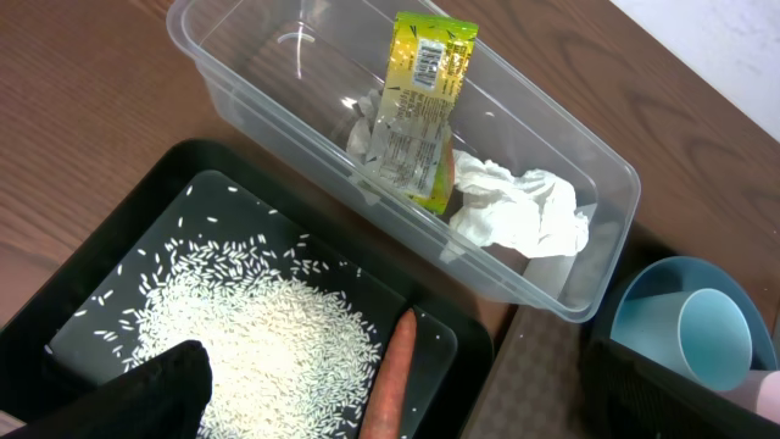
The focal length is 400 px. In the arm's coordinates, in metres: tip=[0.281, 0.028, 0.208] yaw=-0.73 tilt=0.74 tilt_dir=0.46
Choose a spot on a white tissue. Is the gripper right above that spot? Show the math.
White tissue: pixel (516, 214)
Going straight down, the gripper lands at: (298, 323)
Offset right in the image ≈ 0.153 m
Offset up in the image ≈ 0.083 m
Image right, in the arm's axes = (cos(yaw), sin(yaw)) = (cos(-0.73), sin(-0.73)) = (0.745, -0.667)
Image up, in the arm's axes = (-sin(yaw), cos(yaw)) = (0.667, 0.745)
Move = offset right * image right + offset up * image up = 0.153 * (0.745, -0.667) + 0.083 * (0.667, 0.745) = (0.169, -0.040) m
New position = tip + move = (0.281, 0.028) + (0.169, -0.040) = (0.450, -0.012) m
Distance to move = sqrt(0.169^2 + (-0.040)^2) = 0.174 m
Lined up (within 0.02 m)? 0.174 >= 0.02, so no
